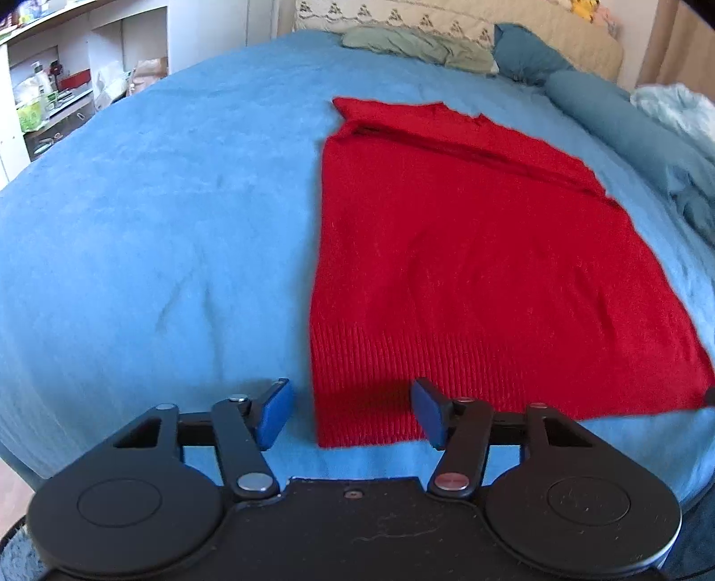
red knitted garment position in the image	(469, 267)
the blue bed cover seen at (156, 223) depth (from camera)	0.211m
